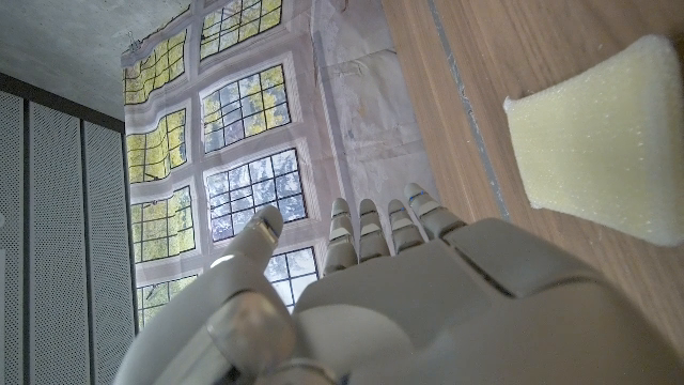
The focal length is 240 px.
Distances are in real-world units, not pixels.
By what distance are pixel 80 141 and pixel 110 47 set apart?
50.1 centimetres

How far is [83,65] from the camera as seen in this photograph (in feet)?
3.49

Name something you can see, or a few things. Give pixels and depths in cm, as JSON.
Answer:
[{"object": "note", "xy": [609, 144], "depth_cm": 10.3}]

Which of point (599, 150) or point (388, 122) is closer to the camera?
point (599, 150)

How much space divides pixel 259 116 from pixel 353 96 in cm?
25.3

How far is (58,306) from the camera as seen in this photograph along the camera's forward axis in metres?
1.01

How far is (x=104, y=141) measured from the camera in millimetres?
1286

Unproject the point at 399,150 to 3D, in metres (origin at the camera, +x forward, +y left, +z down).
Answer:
(0.547, -0.144, -0.103)

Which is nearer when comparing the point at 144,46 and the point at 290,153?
the point at 290,153

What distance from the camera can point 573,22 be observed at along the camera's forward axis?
12.9 centimetres

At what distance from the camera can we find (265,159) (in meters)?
0.61

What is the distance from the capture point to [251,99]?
64.8 cm

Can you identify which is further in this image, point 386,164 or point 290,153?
point 290,153

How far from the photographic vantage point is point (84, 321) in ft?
3.46

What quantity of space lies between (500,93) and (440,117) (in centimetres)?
17.5

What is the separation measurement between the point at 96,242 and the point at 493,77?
5.365ft

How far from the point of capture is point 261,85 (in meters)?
0.65

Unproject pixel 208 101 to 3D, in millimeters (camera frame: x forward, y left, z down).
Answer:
(695, 374, -263)
